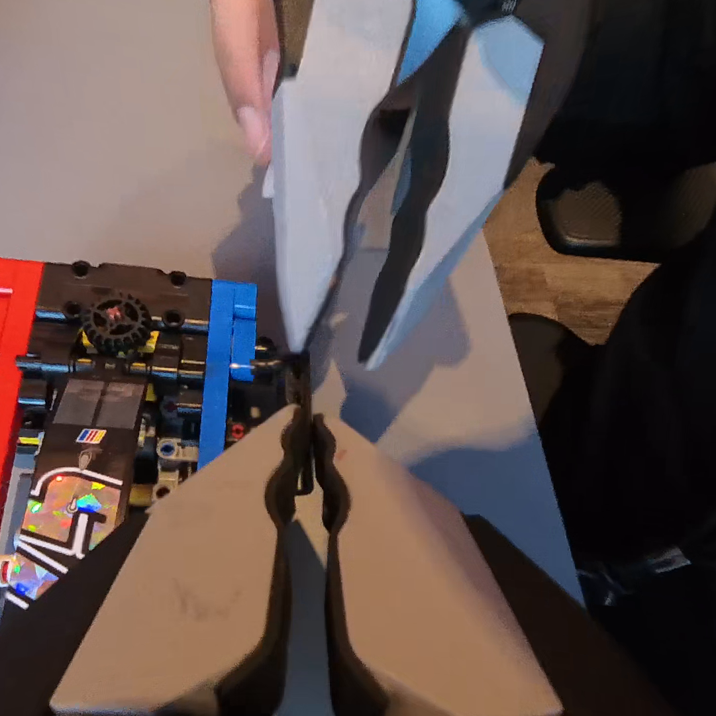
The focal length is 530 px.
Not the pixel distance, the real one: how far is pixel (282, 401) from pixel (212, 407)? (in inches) Approximately 0.9 in
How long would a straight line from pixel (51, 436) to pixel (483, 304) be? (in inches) Approximately 8.4 in
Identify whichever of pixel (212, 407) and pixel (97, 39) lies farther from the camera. Pixel (97, 39)
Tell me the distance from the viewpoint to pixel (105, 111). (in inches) Approximately 11.5 in
